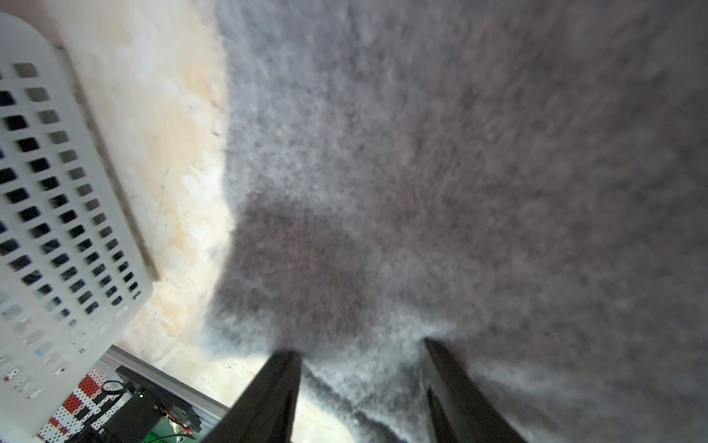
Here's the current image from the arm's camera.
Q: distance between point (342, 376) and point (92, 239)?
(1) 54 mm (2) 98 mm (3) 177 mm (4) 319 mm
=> 3
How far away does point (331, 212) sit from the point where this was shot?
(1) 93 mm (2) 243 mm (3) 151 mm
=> 1
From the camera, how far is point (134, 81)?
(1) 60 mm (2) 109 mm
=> 2
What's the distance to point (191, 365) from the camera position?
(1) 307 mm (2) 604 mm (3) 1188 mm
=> 1
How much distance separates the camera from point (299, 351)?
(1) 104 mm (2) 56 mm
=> 1
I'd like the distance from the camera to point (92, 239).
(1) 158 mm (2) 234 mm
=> 1
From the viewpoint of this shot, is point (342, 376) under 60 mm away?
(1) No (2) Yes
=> 1
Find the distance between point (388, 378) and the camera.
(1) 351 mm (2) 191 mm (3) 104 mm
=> 3
